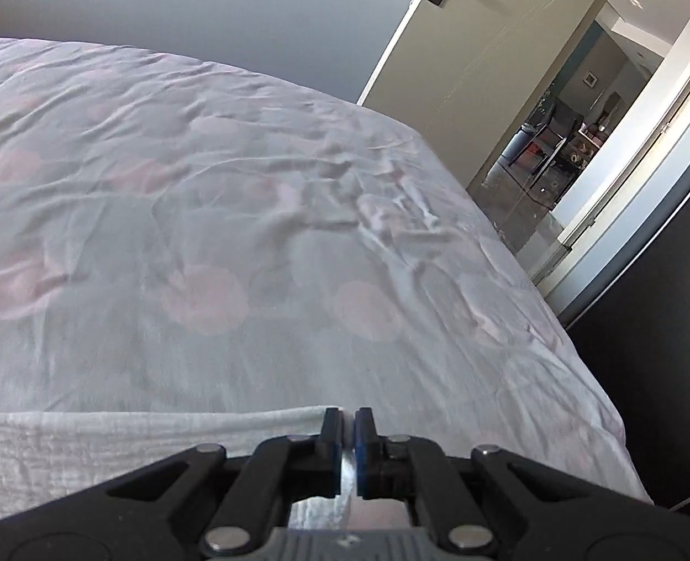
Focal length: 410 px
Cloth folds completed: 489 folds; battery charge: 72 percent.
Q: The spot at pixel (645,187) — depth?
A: About 1.17 metres from the camera.
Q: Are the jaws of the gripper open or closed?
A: The jaws of the gripper are closed or very nearly closed.
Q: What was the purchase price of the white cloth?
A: The photo cannot tell.
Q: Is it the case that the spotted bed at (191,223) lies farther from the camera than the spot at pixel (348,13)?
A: No.
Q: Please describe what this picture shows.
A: The picture shows a black gripper above a bed with a grey sheet patterned with pale pink spots, with a white cloth in front and a doorway leading to another room in the background.
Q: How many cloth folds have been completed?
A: A total of 489 folds have been completed.
